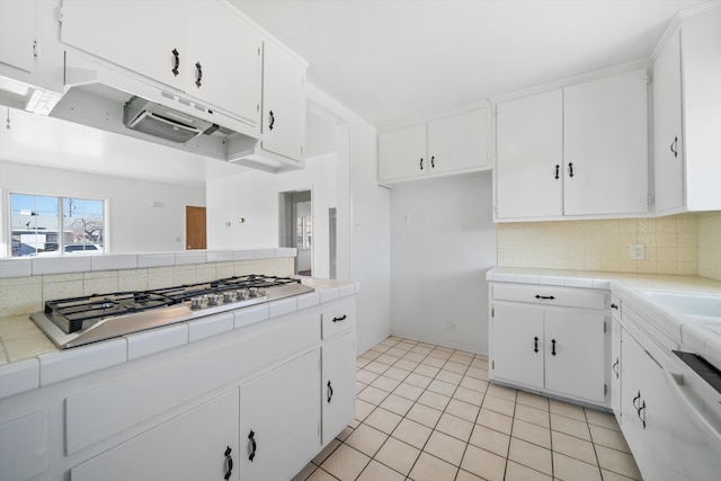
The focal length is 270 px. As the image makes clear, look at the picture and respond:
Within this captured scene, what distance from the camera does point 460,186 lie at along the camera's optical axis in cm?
295

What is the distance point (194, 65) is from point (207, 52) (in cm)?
12

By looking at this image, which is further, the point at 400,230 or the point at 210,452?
the point at 400,230

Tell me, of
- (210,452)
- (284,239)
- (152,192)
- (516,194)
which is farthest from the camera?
(284,239)

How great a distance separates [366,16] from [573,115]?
5.81 ft

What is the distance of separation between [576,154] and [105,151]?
3737 millimetres

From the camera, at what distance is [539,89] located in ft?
7.40

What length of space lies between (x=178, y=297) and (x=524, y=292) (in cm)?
224

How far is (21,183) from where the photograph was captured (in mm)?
2682

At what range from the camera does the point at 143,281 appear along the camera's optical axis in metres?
1.27

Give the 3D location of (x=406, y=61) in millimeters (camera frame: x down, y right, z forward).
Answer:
(-1305, 332, 1953)

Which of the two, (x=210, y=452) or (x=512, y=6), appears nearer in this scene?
(x=210, y=452)

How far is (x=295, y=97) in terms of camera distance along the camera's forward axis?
1.85 m

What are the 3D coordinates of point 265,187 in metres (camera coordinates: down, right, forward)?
(-0.91, -1.64, 4.62)

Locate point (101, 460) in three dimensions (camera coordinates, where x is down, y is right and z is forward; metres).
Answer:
(0.57, -0.67, 0.69)

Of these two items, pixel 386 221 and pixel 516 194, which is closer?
pixel 516 194

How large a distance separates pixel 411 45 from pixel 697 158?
177 centimetres

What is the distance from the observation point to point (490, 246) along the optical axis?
2775mm

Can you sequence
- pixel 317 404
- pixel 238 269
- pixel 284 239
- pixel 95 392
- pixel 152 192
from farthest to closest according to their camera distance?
pixel 284 239 → pixel 152 192 → pixel 238 269 → pixel 317 404 → pixel 95 392

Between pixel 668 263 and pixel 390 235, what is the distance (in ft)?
7.89

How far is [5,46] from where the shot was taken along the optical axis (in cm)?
83

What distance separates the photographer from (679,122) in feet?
5.08

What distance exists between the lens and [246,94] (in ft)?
4.99
